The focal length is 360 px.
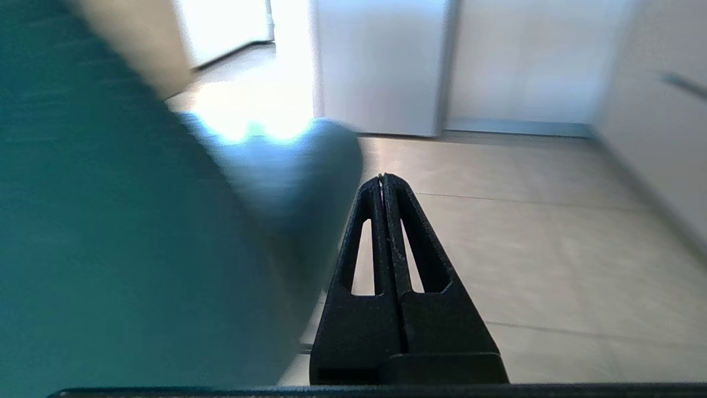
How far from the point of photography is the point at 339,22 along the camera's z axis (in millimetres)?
1648

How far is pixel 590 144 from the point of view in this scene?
5.868 feet

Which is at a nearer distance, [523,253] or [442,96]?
[523,253]

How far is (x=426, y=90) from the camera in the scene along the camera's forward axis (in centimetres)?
172.0

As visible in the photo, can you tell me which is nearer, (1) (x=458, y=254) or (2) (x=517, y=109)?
(1) (x=458, y=254)

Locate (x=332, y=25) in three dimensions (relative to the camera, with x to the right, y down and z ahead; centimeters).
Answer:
(-10.5, -82.9, 166.2)

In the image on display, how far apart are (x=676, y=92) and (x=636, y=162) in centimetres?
31.9

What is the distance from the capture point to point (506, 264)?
110.9 centimetres

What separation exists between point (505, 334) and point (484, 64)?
1.285 meters

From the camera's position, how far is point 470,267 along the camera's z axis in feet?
3.623

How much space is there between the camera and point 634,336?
882mm

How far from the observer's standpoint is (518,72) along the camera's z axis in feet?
5.485

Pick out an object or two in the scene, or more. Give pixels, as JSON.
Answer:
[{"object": "stool", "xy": [110, 221]}]

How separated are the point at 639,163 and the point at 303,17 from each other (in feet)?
5.360

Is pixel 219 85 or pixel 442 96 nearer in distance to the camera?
pixel 442 96

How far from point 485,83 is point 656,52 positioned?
0.663 meters

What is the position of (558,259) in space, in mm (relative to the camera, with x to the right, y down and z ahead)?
(640, 179, 1120)

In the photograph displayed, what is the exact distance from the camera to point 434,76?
5.503ft
